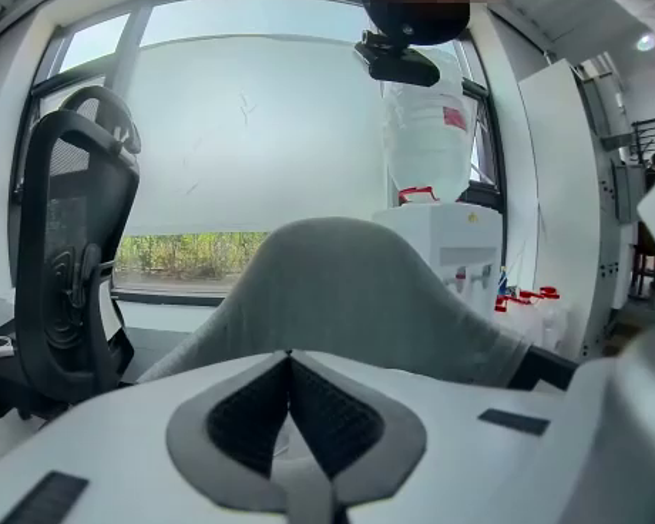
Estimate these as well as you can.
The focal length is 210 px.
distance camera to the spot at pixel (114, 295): 82.5 centimeters
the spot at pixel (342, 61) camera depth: 99.7 centimeters
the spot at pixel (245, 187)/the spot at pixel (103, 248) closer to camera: the spot at pixel (103, 248)
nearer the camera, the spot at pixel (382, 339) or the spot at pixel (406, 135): the spot at pixel (382, 339)
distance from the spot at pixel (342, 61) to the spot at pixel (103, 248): 153.5 centimeters
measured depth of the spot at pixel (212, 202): 95.3 centimeters
